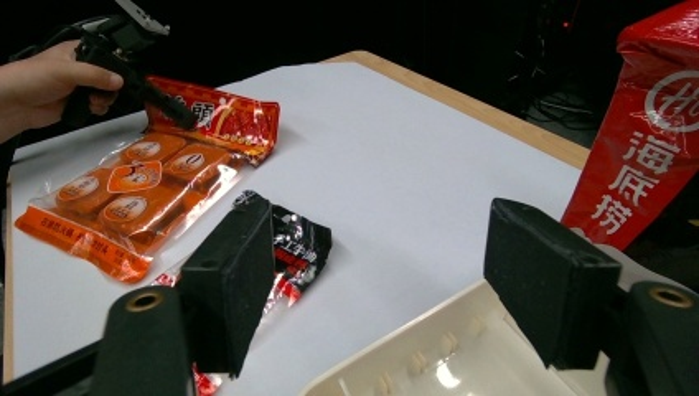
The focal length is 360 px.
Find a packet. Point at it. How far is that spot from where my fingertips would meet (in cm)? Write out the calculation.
Where the fingertips would meet: pixel (377, 218), depth ≈ 11.2 cm
Packet: pixel (129, 203), depth ≈ 35.0 cm
Forward = object depth - fingertip depth = 35.0 - 11.2 = 23.8 cm
Right of the fingertips ≈ -22.4 cm
Down from the fingertips ≈ -0.1 cm
Distance = sqrt(forward^2 + right^2 + down^2) = sqrt(23.8^2 + (-22.4)^2 + (-0.1)^2) = 32.7 cm
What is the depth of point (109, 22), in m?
0.393
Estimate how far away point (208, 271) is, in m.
0.065
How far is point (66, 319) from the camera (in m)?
0.277
